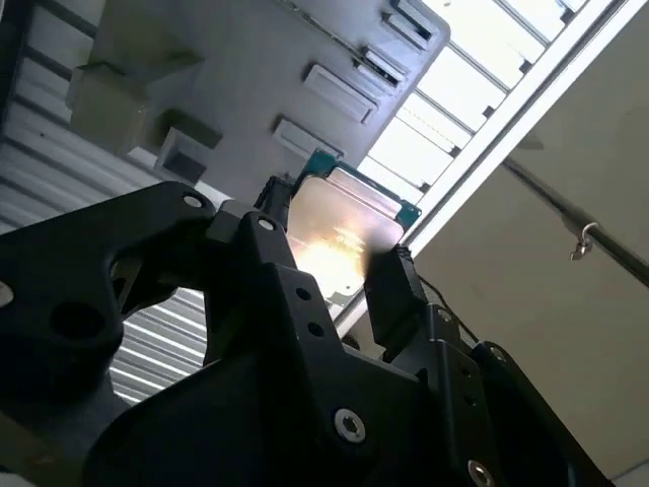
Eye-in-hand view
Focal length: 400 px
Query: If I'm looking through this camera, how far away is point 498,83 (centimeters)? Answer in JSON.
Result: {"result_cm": 31.3}
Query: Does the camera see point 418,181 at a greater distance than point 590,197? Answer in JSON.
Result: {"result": false}
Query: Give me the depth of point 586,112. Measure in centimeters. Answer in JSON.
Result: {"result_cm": 112.6}
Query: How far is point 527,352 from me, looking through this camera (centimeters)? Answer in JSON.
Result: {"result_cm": 158.8}
